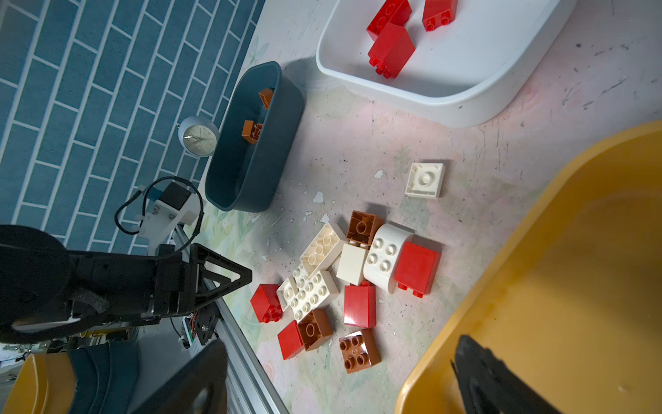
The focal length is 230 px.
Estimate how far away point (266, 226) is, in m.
0.41
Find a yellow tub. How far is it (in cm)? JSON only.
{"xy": [562, 306], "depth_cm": 16.2}
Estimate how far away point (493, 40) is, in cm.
22.9
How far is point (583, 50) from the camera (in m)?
0.19
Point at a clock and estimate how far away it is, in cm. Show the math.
Pixel: (198, 132)
Endpoints: (190, 154), (204, 117)
Size in pixels = √((204 − 190)² + (154 − 117)²) = 40 px
Real size ≈ 9.1 cm
Distance = focal length × real size ÷ size in pixels = 230 × 9.1 ÷ 40 = 52.3 cm
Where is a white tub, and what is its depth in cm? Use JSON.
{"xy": [467, 69], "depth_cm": 23.9}
